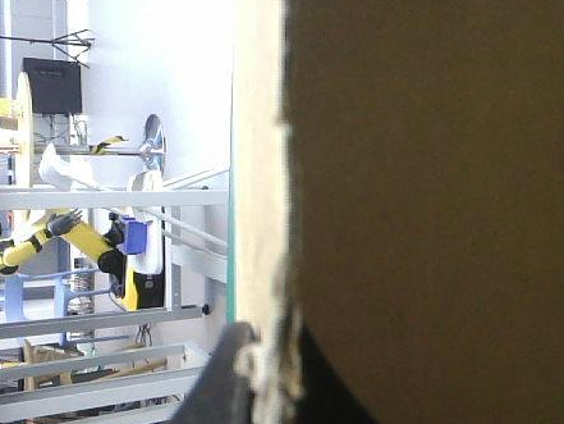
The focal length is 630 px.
What distance separates the surface at column 77, row 261 from the camera? 407 centimetres
How far away from the viewer does the surface at column 189, row 254 sit? 297 centimetres
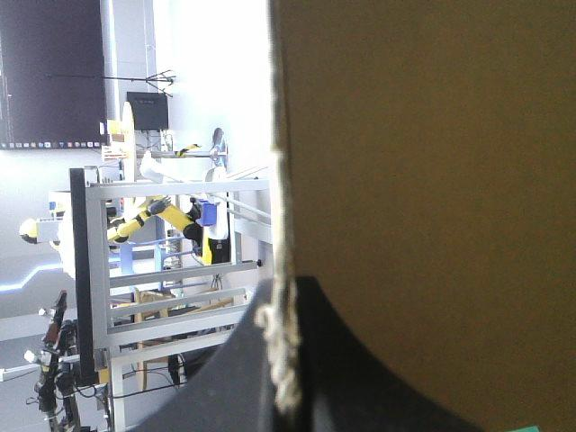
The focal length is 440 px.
What distance separates the surface at column 247, row 150 from the camera? 298 centimetres
How far away from the viewer does the surface at column 30, row 255 sit? 445 centimetres
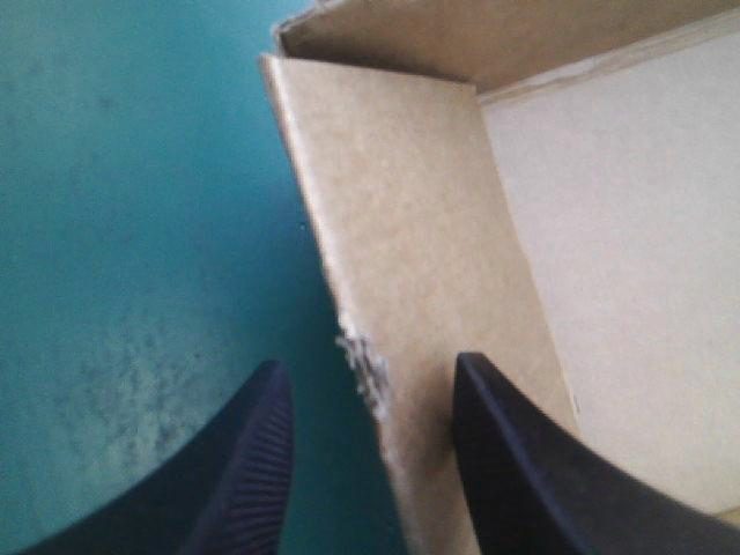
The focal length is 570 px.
What distance separates the teal-green cover near column 127, row 231 from the camera? 22 centimetres
How far away from the viewer does the surface at column 140, row 50 sit? 22 centimetres
